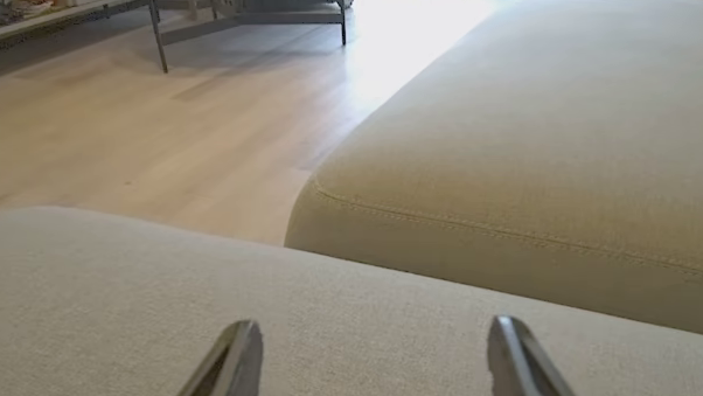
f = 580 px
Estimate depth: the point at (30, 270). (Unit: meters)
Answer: Maybe 0.417 m.
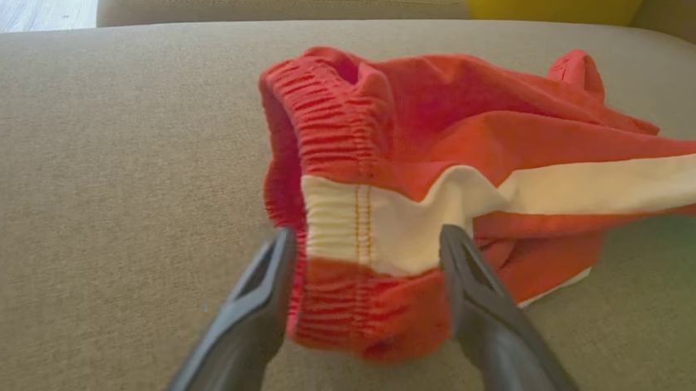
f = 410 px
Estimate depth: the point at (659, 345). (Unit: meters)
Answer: Maybe 0.183 m.
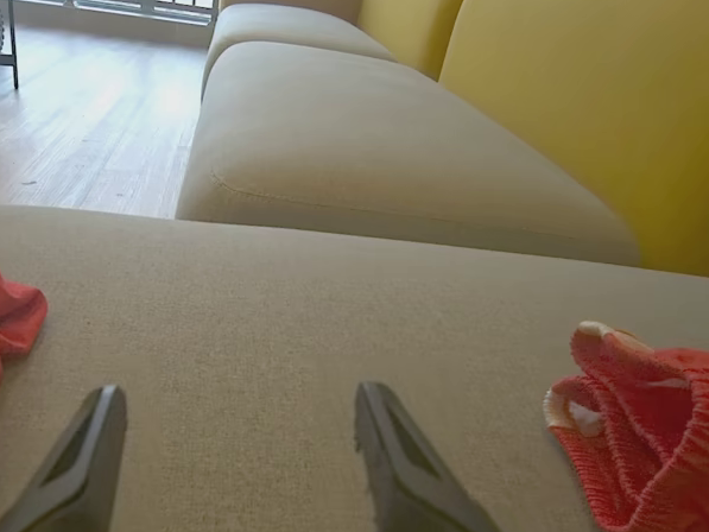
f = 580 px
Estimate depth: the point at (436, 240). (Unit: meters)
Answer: Maybe 0.720 m.
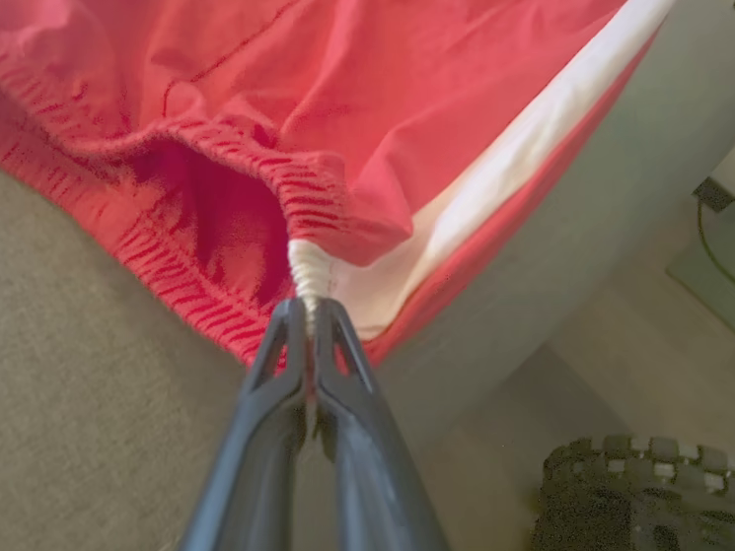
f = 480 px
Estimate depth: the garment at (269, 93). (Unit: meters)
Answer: Maybe 0.201 m.
